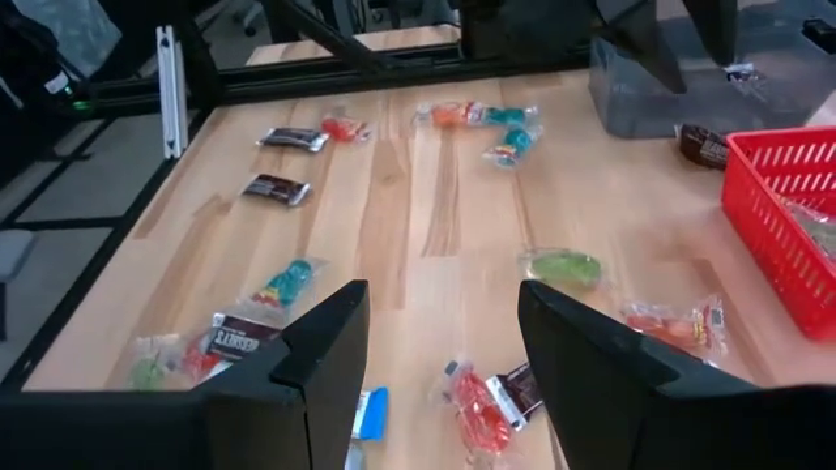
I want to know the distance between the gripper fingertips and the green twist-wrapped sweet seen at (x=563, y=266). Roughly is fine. 209 millimetres
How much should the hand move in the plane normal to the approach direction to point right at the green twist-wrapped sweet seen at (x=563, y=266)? right: 92 millimetres; down: 71 millimetres
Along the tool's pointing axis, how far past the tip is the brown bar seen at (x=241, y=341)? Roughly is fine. 143 millimetres
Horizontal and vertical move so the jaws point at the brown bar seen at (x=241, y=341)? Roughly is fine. left: 128 millimetres; down: 111 millimetres
